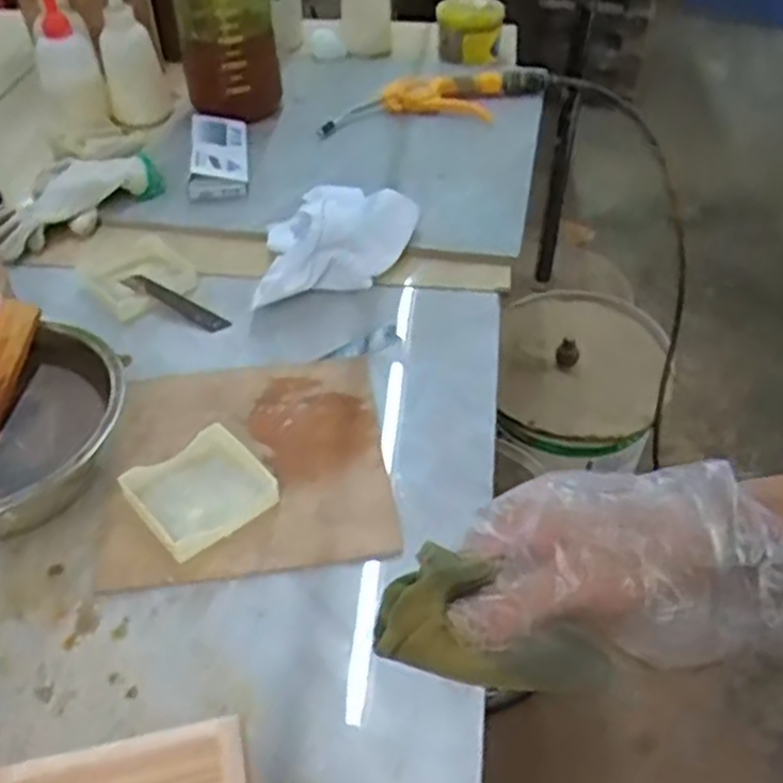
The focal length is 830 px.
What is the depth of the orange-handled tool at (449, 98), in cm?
89.9
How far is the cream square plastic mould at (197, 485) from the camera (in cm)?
51.6
